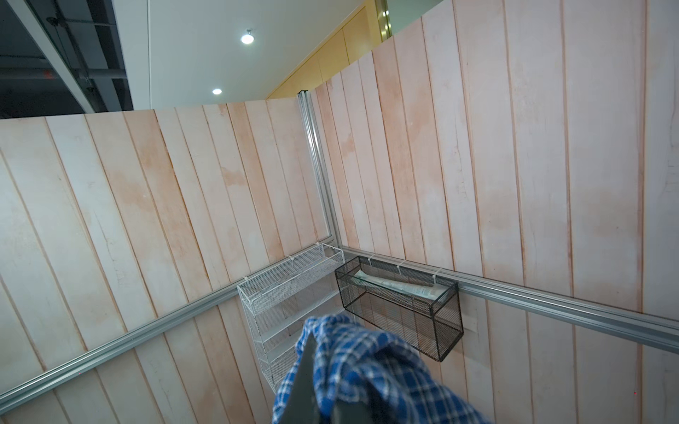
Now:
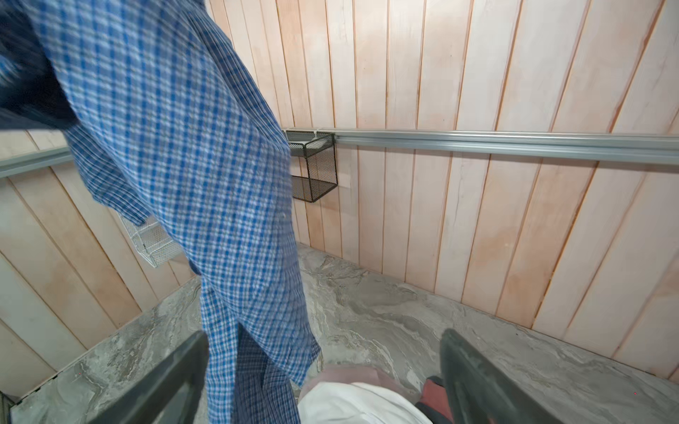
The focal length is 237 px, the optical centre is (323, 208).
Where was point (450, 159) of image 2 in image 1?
[639, 345]
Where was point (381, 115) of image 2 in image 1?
[517, 268]
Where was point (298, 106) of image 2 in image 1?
[409, 241]
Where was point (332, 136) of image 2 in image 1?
[456, 285]
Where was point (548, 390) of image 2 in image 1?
out of view
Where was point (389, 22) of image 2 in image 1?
[520, 186]
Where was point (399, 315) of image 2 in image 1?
out of view
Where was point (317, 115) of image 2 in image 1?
[432, 253]
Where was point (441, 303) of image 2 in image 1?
out of view
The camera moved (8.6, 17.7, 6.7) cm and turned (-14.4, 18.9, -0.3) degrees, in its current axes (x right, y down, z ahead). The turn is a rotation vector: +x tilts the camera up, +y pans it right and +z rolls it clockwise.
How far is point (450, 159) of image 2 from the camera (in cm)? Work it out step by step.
In image 1: (639, 345)
Lens distortion: small, but non-square pixels can throw off triangulation
Depth ≈ 49.3 cm
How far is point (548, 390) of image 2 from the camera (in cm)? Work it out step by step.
In image 1: out of view, so can't triangulate
Depth ≈ 41.2 cm
